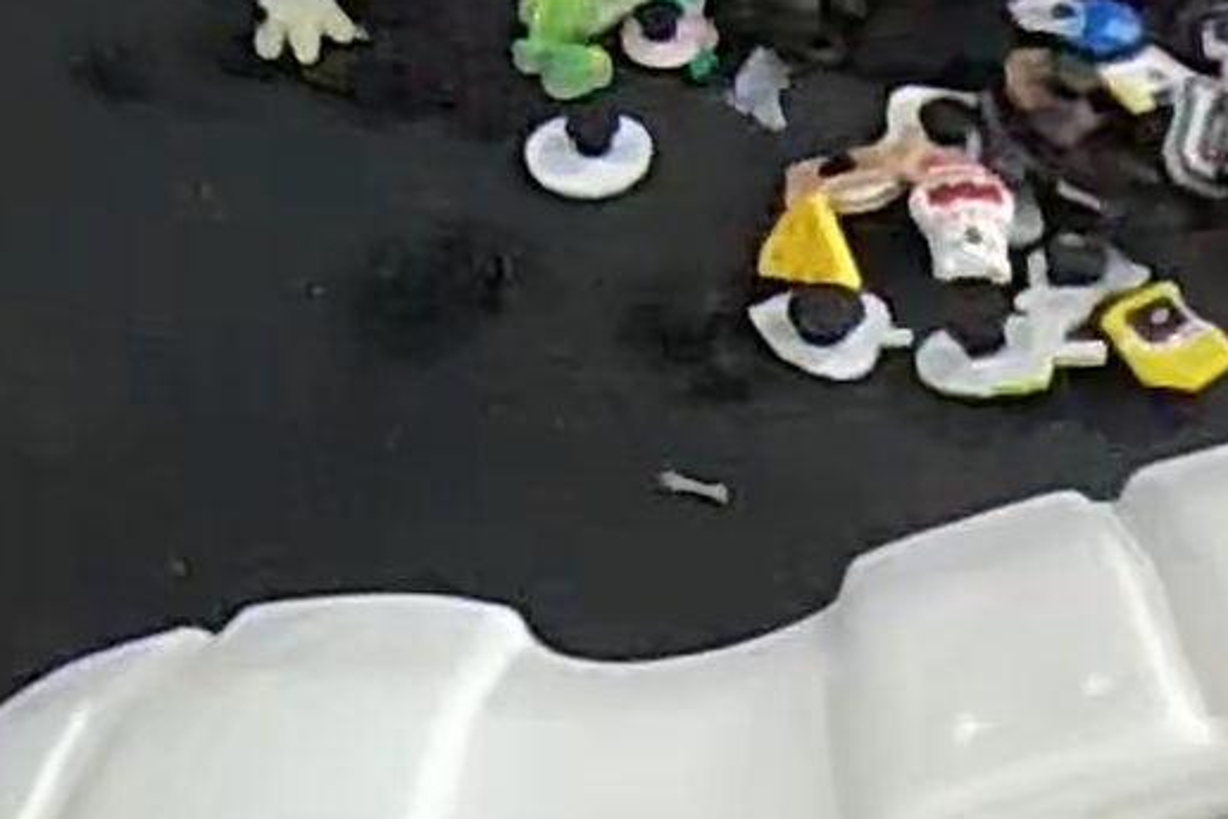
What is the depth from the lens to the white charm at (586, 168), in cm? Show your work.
Opposite edges: (522, 160), (654, 157)
Actual span across the view ≈ 2.8 cm
Apparent span = √((654 − 522)² + (160 − 157)²) = 132 px
Focal length ≈ 1860 px
Distance = focal length × actual span ÷ apparent span = 1860 × 2.8 ÷ 132 = 39.5 cm
